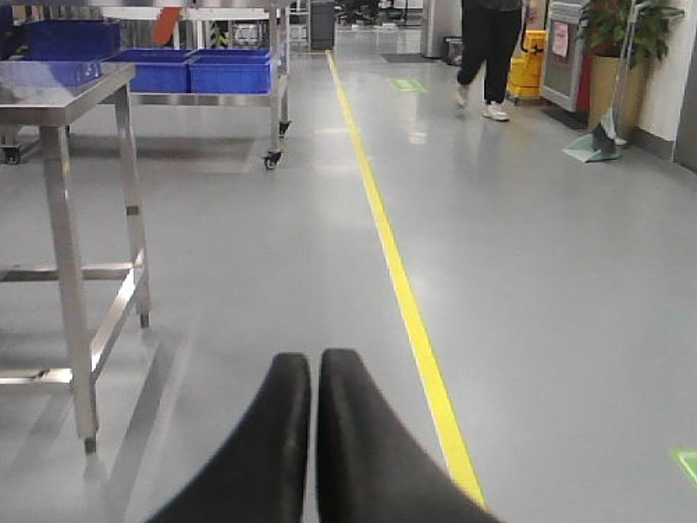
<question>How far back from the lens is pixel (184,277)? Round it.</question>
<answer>About 88 in</answer>
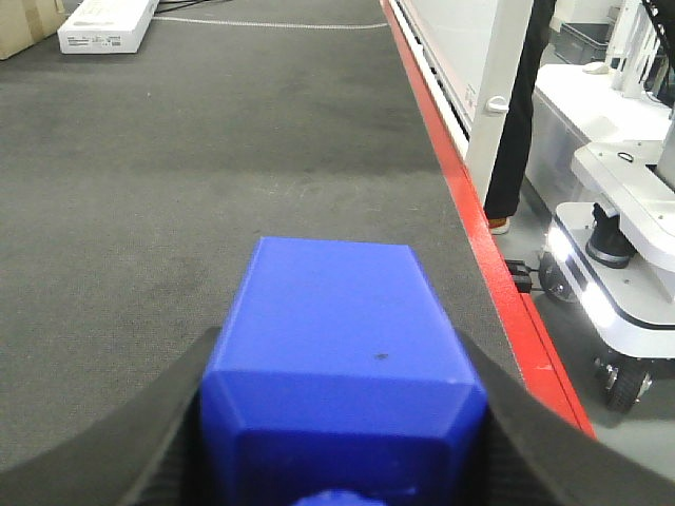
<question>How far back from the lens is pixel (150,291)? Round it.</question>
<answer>About 19 in</answer>
